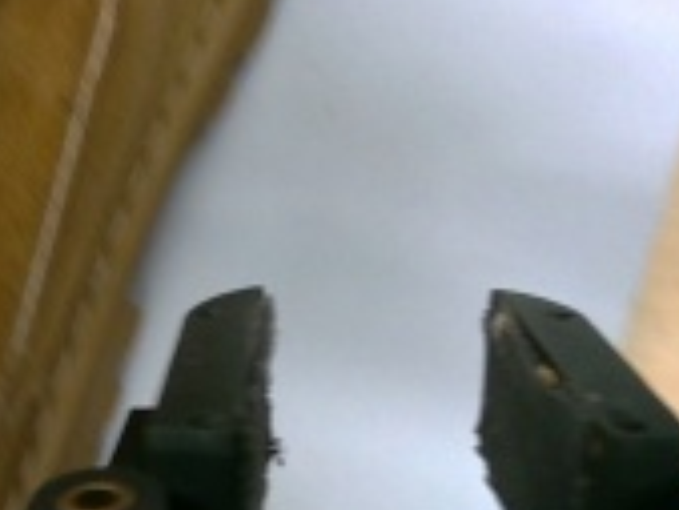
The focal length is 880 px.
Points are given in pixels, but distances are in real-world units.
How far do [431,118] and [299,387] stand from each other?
70 mm

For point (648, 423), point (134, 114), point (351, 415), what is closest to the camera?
point (648, 423)

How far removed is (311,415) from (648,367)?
0.267 feet

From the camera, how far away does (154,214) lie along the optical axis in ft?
0.660

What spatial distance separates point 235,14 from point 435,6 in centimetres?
4.6

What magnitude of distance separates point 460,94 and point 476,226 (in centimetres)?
3.1

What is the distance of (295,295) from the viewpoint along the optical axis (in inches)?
8.07

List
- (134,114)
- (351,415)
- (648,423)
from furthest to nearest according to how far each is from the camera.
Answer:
(351,415)
(134,114)
(648,423)

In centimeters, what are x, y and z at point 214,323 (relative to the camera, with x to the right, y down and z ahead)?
(-1.4, 0.8, 9.8)

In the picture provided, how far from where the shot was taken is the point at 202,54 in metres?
0.200

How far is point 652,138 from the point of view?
0.202 metres

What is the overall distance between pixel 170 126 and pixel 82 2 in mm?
41

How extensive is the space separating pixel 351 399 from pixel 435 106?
0.232ft

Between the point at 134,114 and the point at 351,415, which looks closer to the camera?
the point at 134,114

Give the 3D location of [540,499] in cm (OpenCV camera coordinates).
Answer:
(1.9, 2.4, 8.3)

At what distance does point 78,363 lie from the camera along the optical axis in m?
0.186

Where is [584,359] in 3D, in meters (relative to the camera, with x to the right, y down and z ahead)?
(0.024, 0.010, 0.087)

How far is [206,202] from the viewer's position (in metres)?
0.206

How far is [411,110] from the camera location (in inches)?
8.04

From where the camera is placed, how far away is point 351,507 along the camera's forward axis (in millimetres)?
204

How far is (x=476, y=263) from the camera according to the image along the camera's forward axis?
20.3cm

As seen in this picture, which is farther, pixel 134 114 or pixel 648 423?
pixel 134 114
